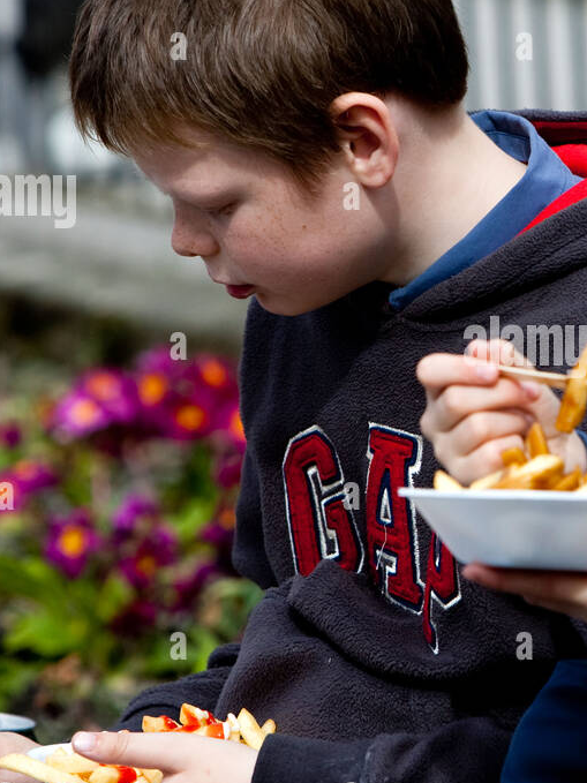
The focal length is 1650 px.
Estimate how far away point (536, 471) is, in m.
1.642
